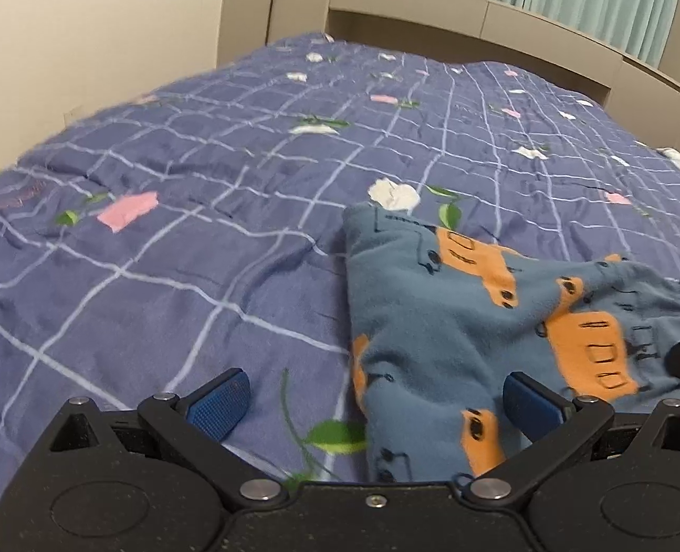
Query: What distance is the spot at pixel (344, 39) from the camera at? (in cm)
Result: 170.2 cm
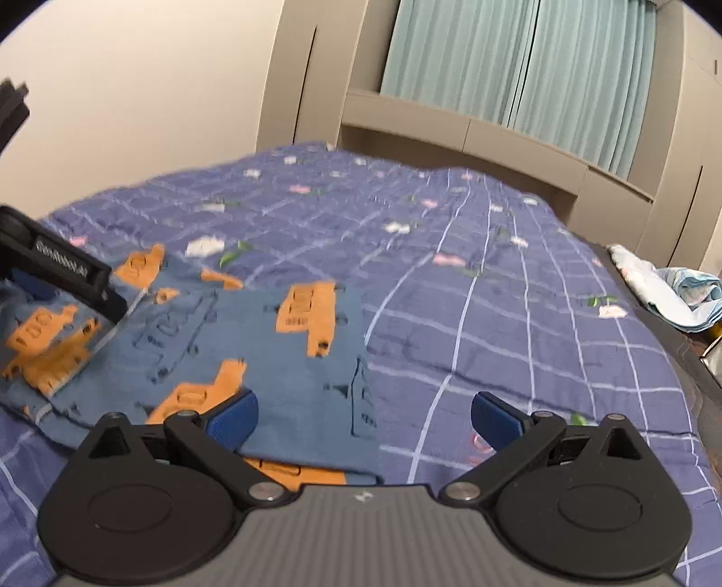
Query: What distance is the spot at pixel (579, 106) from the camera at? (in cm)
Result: 149.8 cm
